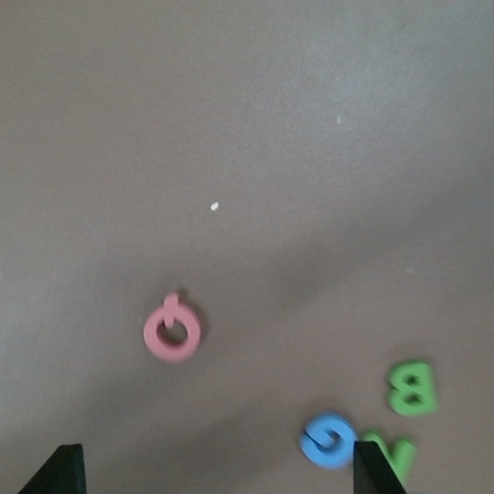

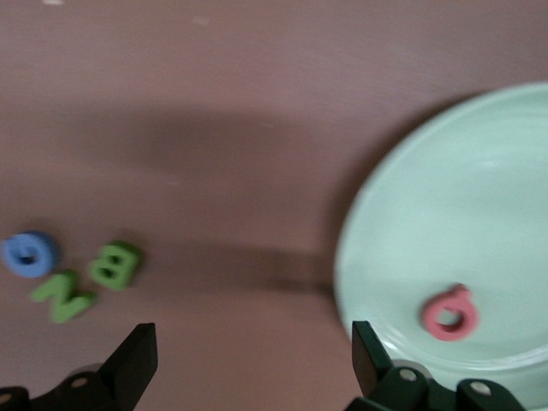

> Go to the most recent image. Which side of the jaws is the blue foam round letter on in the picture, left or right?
left
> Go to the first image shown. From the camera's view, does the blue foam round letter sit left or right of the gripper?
right
